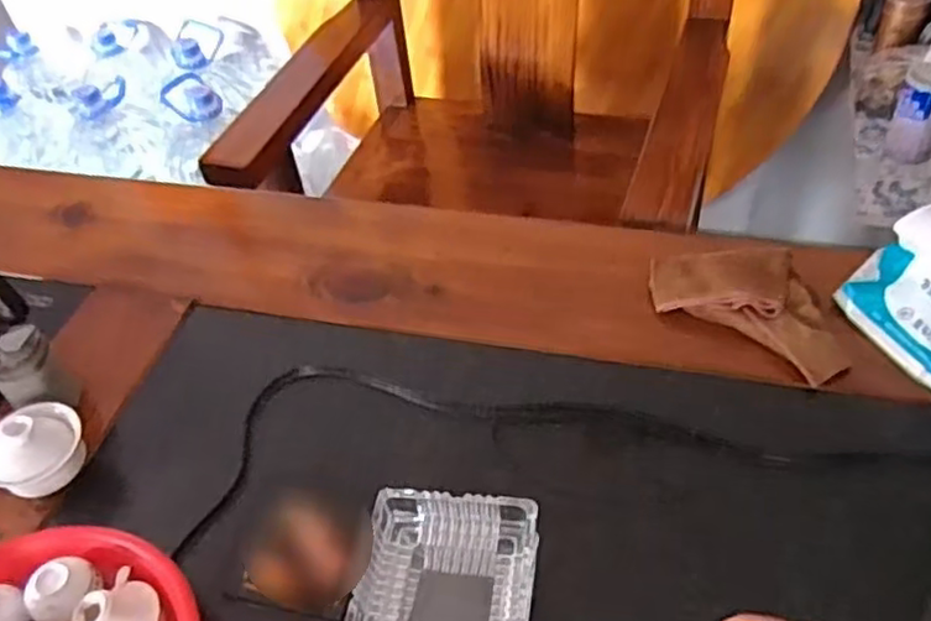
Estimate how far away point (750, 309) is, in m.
0.733
